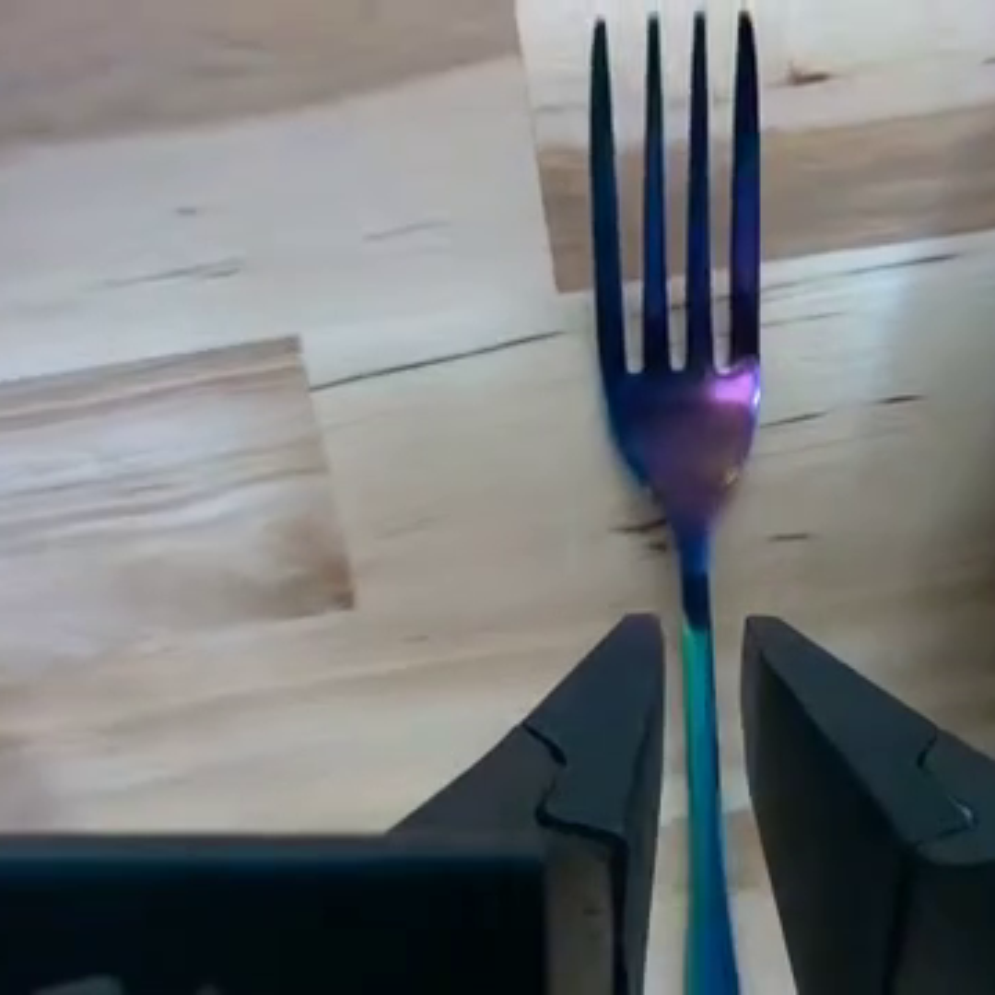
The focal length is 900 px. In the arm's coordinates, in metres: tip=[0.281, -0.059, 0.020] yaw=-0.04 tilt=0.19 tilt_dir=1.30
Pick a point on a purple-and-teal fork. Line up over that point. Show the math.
Purple-and-teal fork: pixel (684, 415)
Spot straight below the gripper: (689, 591)
Gap right in the image ≈ 0.000 m
Gap up in the image ≈ 0.028 m
Image right, in the arm's axes = (cos(yaw), sin(yaw)) = (cos(-0.04), sin(-0.04)) = (0.999, -0.040)
Image up, in the arm's axes = (-sin(yaw), cos(yaw)) = (0.040, 0.999)
Move = gap right × image right + gap up × image up = 0.000 × (0.999, -0.040) + 0.028 × (0.040, 0.999) = (0.001, 0.028) m
Goal = tip + move = (0.281, -0.059) + (0.001, 0.028) = (0.282, -0.031) m
Length of the move = √(0.001² + 0.028²) = 0.028 m
Lined up to begin with (within 0.02 m)? 0.028 ≥ 0.02, so no
